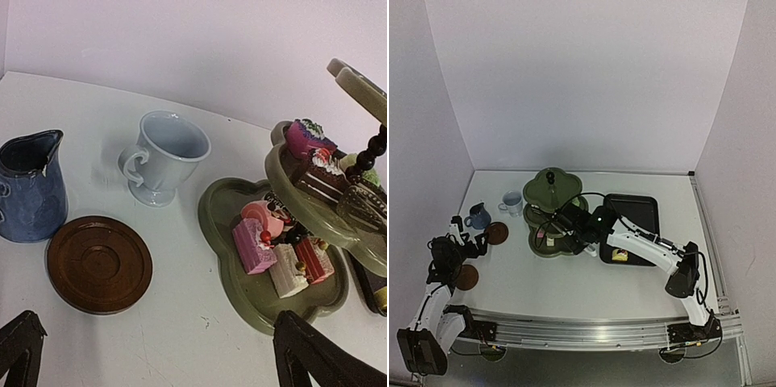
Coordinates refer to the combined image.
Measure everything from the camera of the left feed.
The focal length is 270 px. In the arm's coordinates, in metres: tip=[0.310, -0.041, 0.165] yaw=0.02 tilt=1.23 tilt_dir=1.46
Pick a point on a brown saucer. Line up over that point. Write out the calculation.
Brown saucer: pixel (100, 262)
Going straight down, the gripper lands at: (97, 368)
Gap right in the picture ~ -0.010 m
Gap up in the picture ~ 0.108 m
Picture right, in the arm's axes = (cos(yaw), sin(yaw)) = (cos(0.02), sin(0.02)) = (1.000, 0.020)
Picture up, in the arm's axes = (-sin(yaw), cos(yaw)) = (-0.020, 1.000)
Move = gap right * picture right + gap up * picture up = -0.010 * (1.000, 0.020) + 0.108 * (-0.020, 1.000) = (-0.012, 0.108) m
Target = tip + move = (0.310, -0.041) + (-0.012, 0.108) = (0.298, 0.067) m
Distance to move = sqrt((-0.012)**2 + 0.108**2) = 0.109 m
Lined up to begin with (within 0.02 m)? 0.109 >= 0.02, so no
